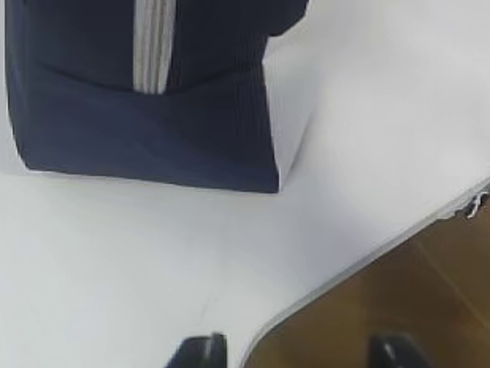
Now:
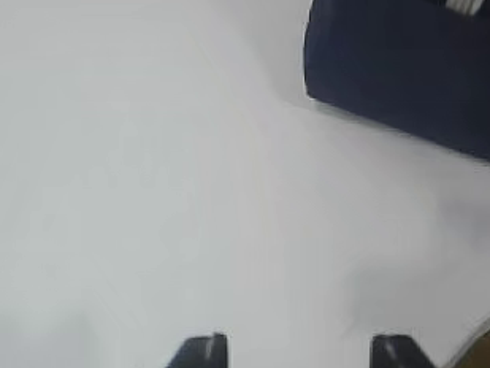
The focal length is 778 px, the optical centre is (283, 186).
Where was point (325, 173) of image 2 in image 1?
[68, 243]
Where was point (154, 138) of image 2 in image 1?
out of view
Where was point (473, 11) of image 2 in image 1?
[160, 89]
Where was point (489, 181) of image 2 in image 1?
[224, 205]
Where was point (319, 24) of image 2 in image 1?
[15, 106]
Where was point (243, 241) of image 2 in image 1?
[4, 342]
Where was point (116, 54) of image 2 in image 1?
out of view
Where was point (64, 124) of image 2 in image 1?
out of view
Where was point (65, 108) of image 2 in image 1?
out of view
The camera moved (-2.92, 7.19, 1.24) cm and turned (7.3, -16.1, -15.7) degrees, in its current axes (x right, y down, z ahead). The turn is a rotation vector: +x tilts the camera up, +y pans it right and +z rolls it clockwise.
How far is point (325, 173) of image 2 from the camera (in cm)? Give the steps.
Same point in image 1: (68, 243)
Lens distortion: small
Corrected for the turn = (68, 243) rotated by (-7.3, 16.1, 15.7) degrees = (268, 310)
Shift in y = 310 - 173 = 137 px
Pixels from centre = 310 - 186 = 124 px
Depth = (focal length × move down - pixels from centre × move ahead) / shift = (778 × 7.19 - 124 × 1.24) / 137 = (5593.82 - 153.76) / 137 = 5440.06 / 137 = 39.7 cm
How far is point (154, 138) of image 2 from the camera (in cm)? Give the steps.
Same point in image 1: out of view, so can't triangulate
Depth ≈ 41.5 cm
